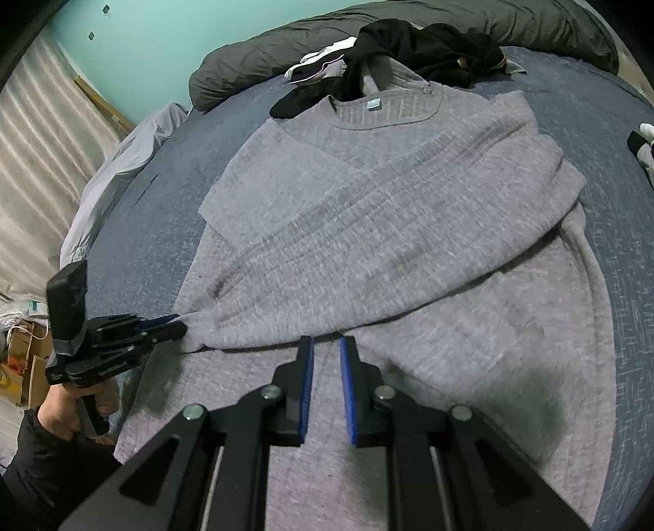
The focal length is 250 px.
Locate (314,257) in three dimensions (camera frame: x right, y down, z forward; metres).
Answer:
(-0.010, -0.019, 0.212)

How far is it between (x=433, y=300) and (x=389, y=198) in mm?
102

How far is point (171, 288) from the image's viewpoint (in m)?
0.285

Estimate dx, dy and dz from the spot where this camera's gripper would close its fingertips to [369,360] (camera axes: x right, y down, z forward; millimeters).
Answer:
(27, 16, 27)

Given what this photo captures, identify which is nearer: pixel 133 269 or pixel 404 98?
pixel 404 98

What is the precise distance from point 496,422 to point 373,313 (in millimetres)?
112

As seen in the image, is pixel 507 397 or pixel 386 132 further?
pixel 386 132

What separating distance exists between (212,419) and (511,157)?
28.8 centimetres

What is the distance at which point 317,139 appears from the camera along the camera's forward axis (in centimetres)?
30.1

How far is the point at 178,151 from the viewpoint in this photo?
623 mm

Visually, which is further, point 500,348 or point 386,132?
point 386,132

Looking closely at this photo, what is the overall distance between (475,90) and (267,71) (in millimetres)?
661

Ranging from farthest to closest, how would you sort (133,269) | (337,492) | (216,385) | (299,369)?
(133,269)
(216,385)
(337,492)
(299,369)

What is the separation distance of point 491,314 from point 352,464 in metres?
0.131

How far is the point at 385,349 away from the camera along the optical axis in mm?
155

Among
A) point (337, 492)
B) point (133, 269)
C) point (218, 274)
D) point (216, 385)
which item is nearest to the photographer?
point (337, 492)

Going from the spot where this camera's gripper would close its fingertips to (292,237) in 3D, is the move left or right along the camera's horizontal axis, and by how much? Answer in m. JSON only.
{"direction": "left", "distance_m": 0.032}

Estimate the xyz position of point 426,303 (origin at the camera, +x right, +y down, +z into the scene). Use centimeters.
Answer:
(6.8, 1.6, 15.9)

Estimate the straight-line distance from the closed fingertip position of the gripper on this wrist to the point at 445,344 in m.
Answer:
0.075

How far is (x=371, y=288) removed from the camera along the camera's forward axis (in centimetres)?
17.8

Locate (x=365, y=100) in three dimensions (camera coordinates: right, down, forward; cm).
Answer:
(5.9, -26.6, 30.1)

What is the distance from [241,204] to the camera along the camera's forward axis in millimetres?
287

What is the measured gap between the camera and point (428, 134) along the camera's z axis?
0.231 metres

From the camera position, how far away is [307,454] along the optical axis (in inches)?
5.45

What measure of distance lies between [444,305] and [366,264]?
6.6cm

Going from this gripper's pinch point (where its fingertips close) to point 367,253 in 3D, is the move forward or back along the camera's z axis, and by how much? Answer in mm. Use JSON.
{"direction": "forward", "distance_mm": 63}

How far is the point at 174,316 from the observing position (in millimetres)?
246
